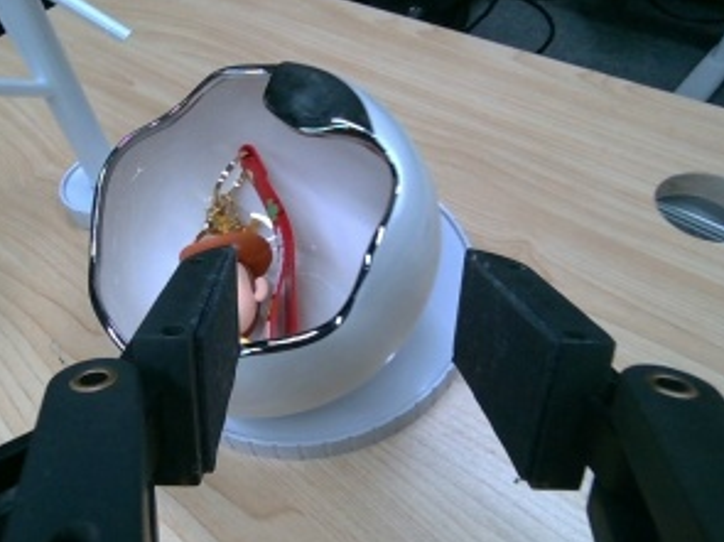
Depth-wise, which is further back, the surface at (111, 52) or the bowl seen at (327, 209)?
The surface at (111, 52)
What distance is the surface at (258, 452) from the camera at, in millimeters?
217 millimeters
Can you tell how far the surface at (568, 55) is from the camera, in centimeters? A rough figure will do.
145 centimeters
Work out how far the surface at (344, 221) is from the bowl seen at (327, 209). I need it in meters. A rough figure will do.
0.01 meters
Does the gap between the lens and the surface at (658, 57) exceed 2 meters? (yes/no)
No
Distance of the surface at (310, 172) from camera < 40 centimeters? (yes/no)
Yes
